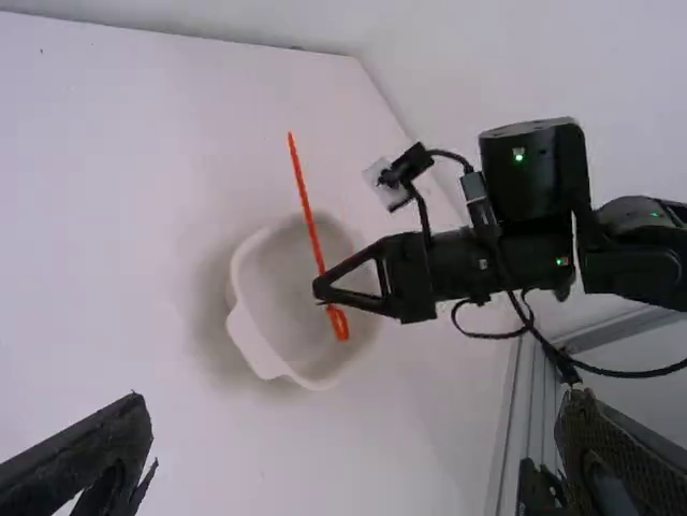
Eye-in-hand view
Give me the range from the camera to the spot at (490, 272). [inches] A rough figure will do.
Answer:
about 12 inches
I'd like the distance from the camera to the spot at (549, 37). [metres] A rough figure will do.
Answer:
about 0.75 metres
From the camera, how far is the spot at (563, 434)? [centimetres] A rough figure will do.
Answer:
about 9 centimetres
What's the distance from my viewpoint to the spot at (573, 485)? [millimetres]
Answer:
about 88 millimetres
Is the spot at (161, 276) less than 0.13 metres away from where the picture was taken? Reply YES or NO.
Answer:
NO
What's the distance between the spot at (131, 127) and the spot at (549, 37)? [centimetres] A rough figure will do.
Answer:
about 73 centimetres
